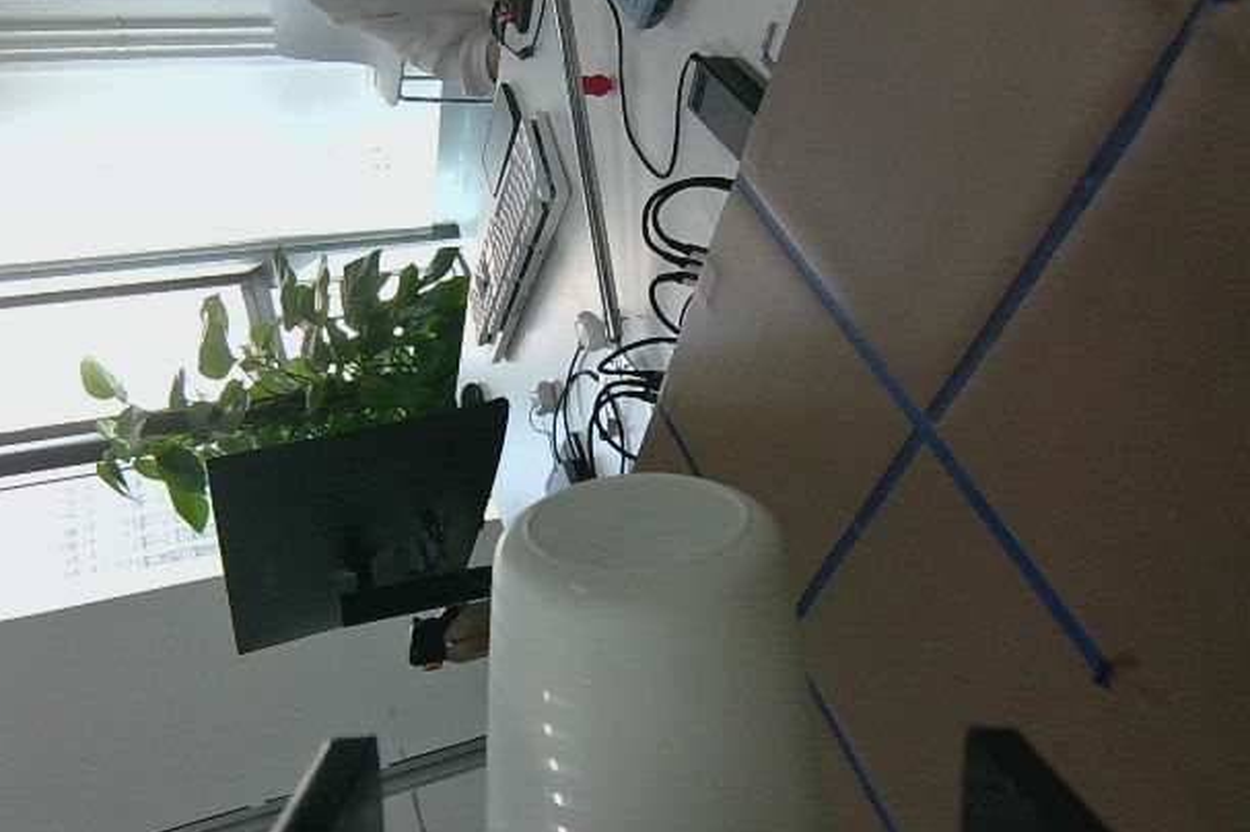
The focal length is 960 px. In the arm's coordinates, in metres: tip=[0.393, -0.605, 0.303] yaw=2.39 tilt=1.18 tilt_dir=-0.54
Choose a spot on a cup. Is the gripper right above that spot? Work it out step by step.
Cup: pixel (645, 697)
Going straight down, the gripper lands: right of the image
Error right in the image ≈ -0.030 m
Error up in the image ≈ -0.012 m
Image right, in the arm's axes = (cos(yaw), sin(yaw)) = (cos(2.39), sin(2.39)) = (-0.731, 0.683)
Image up, in the arm's axes = (-sin(yaw), cos(yaw)) = (-0.683, -0.731)
Move = error right × image right + error up × image up = -0.030 × (-0.731, 0.683) + (-0.012) × (-0.683, -0.731) = (0.030, -0.012) m
Goal = tip + move = (0.393, -0.605) + (0.030, -0.012) = (0.423, -0.617) m
Distance to move = √(0.030² + (-0.012)²) = 0.032 m
Lined up (within 0.02 m)? 0.032 ≥ 0.02, so no
